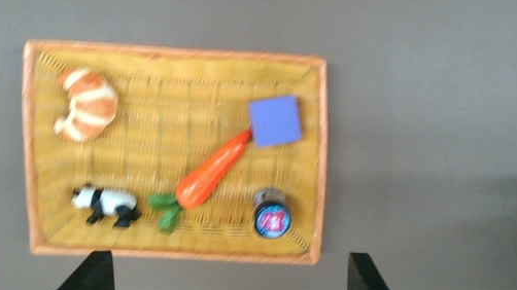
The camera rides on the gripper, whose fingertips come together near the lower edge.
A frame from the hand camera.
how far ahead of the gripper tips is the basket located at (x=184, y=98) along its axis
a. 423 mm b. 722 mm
a.
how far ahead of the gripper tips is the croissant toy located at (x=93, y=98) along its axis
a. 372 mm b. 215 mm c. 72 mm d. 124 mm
a.
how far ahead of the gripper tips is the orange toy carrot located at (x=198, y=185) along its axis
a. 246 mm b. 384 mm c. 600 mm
b.
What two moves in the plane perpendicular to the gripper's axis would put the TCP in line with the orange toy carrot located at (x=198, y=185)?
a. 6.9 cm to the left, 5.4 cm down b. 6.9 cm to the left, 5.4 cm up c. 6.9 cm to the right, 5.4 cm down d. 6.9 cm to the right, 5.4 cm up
a.
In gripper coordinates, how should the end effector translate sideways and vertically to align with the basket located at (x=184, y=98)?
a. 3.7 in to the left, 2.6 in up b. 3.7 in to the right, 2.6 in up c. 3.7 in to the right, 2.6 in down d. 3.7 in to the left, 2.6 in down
a.
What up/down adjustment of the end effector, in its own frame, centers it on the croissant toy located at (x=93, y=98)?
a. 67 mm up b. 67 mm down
a.
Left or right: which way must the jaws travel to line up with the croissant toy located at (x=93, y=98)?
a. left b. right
a.
